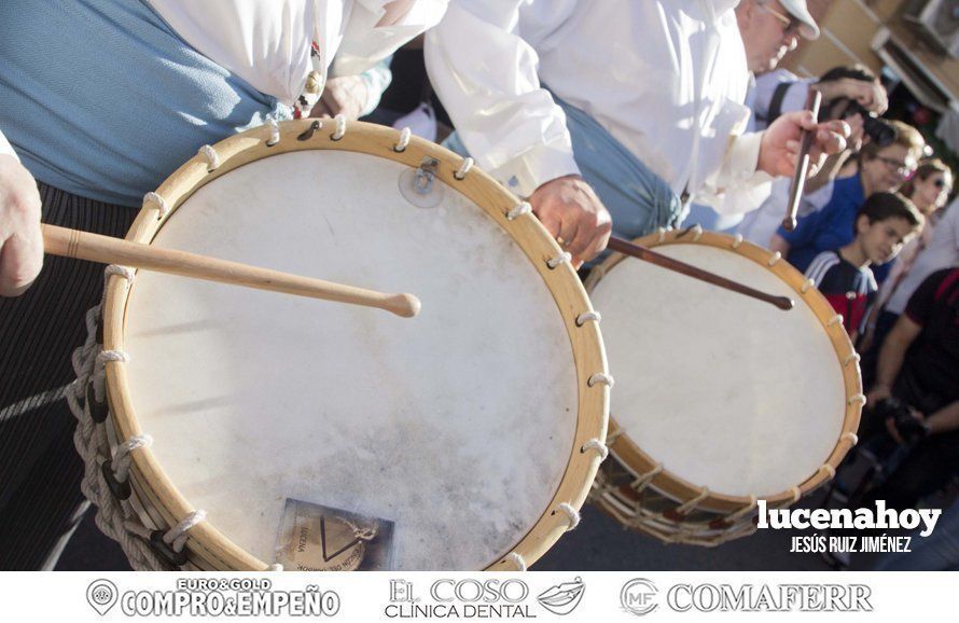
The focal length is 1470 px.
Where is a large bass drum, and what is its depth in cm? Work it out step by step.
Location: (339, 370)
Edge pixels: (89, 344), (607, 378)
Span in the image = sqrt((607 - 89)^2 + (378 - 344)^2) = 519 px
Actual span: about 47.4 cm
Depth = focal length * actual span / span in the image = 1470 * 47.4 / 519 = 134.3 cm
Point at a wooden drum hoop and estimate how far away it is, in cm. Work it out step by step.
Location: (495, 206)
Edge pixels: (107, 331), (598, 331)
Span in the image = 598 - 107 = 491 px
Actual span: about 45.1 cm
Depth = focal length * actual span / span in the image = 1470 * 45.1 / 491 = 135.0 cm
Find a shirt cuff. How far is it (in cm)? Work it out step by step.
Location: (536, 169)
Edge pixels: (497, 179), (573, 158)
Span in the image = sqrt((573 - 497)^2 + (179 - 158)^2) = 79 px
Actual span: about 8.8 cm
Depth = focal length * actual span / span in the image = 1470 * 8.8 / 79 = 163.7 cm
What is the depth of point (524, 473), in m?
1.372
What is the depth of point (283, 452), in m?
1.290
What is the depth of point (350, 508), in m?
1.296
